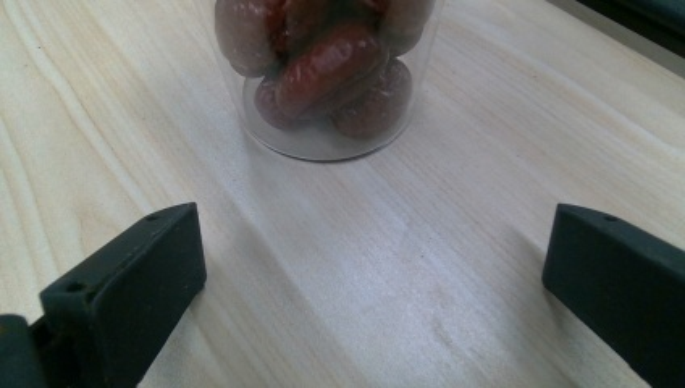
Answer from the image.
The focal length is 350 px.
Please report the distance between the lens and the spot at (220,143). The spot at (220,143) sits 117 mm from the camera.
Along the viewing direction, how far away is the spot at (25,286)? The range from the camera to the spot at (25,286) is 95 mm.
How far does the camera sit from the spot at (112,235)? The spot at (112,235) has a depth from the camera of 101 mm.
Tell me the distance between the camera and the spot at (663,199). Looking through the camera, the spot at (663,199) is about 107 mm away.
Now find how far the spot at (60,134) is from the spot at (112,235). As the crow flies, the spot at (112,235) to the spot at (60,134) is 46 mm.
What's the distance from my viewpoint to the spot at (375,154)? From the lens, the spot at (375,154) is about 115 mm away.
